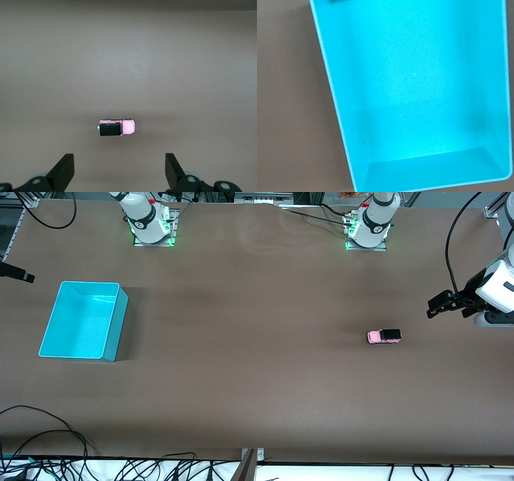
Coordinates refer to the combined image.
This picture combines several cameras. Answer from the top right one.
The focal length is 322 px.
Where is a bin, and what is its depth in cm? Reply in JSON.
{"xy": [414, 75], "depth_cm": 53.4}
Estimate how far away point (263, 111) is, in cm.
56.8
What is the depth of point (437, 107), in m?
0.552
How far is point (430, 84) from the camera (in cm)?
53.8
